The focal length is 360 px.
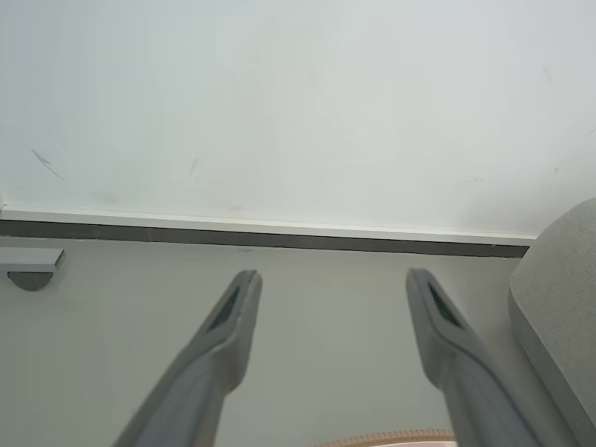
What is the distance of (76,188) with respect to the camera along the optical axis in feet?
2.417

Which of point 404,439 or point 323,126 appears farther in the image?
point 323,126

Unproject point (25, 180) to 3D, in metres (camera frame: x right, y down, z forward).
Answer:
(-0.521, -0.081, 0.723)

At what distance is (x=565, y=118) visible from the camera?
0.688m

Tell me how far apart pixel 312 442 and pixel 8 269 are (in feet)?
1.924

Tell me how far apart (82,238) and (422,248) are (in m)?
0.774

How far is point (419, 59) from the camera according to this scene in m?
0.620

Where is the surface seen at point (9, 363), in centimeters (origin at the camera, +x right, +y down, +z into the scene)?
(-44.8, 21.7, 56.2)

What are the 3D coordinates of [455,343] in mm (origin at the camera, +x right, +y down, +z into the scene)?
(35, 26, 74)

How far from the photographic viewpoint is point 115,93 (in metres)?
0.635

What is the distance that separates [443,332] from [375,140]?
2.183 ft

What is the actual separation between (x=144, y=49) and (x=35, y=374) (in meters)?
0.531

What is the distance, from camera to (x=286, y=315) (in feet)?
2.268

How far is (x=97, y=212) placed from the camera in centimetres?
76.8

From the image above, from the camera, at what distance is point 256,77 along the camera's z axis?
629mm

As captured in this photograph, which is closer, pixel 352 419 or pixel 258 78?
pixel 352 419

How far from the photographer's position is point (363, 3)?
0.570 meters

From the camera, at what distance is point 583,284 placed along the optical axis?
489mm

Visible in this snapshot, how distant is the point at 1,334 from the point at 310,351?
0.513 m

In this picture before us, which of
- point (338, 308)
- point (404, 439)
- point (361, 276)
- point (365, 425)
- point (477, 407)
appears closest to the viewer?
point (477, 407)

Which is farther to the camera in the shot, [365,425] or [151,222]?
[151,222]

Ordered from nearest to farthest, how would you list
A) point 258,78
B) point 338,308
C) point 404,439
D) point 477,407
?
point 477,407 → point 404,439 → point 258,78 → point 338,308

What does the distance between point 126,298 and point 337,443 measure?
49.4cm
